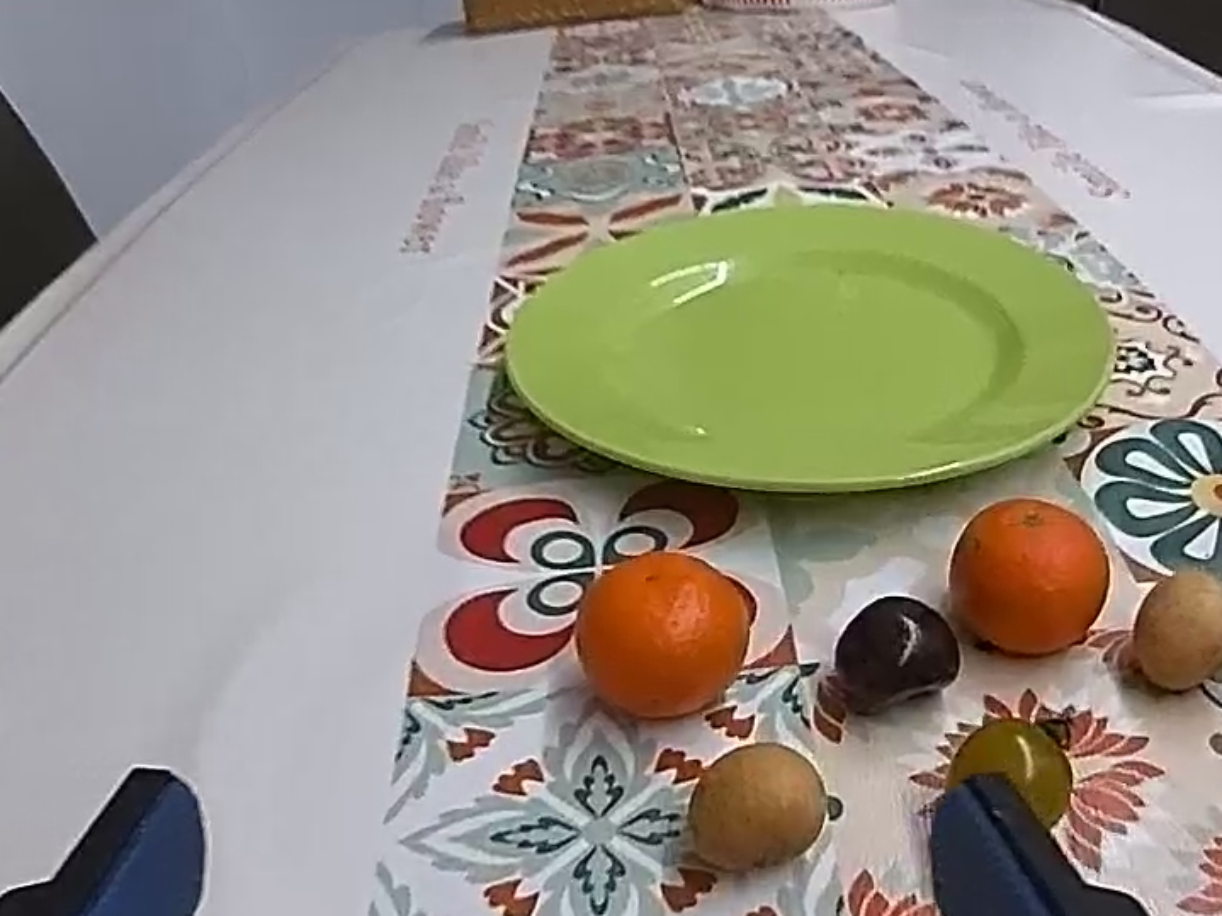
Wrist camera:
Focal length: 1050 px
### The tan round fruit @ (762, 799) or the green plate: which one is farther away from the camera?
I think the green plate.

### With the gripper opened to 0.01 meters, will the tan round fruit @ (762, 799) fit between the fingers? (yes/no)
no

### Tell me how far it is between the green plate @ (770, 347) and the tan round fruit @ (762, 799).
Somewhere around 0.220 meters.

